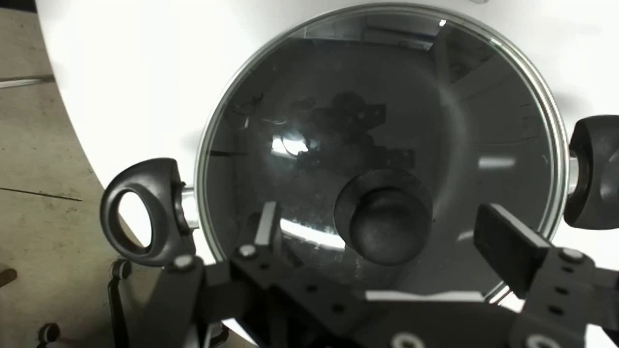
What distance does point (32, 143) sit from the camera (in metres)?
1.069

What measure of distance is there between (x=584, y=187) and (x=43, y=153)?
1304 millimetres

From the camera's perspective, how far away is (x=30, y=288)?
121.5cm

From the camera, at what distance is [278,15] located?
311 millimetres

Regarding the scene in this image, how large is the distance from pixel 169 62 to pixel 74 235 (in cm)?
109.0

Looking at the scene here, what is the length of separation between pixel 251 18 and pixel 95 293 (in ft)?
4.139

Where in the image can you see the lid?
(338, 72)

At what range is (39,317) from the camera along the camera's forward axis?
1.250 m

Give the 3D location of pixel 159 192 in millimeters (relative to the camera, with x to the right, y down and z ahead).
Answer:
(-107, 12, 250)

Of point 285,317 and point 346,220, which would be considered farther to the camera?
point 346,220

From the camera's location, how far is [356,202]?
199mm

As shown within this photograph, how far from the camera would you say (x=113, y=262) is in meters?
1.165

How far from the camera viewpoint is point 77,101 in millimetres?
333

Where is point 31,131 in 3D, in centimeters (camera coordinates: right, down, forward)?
(-83.3, -13.2, 105.9)

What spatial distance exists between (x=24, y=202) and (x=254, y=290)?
1.351 meters

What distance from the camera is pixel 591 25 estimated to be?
1.020 feet

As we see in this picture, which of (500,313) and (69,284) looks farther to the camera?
(69,284)

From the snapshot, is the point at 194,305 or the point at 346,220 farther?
the point at 346,220
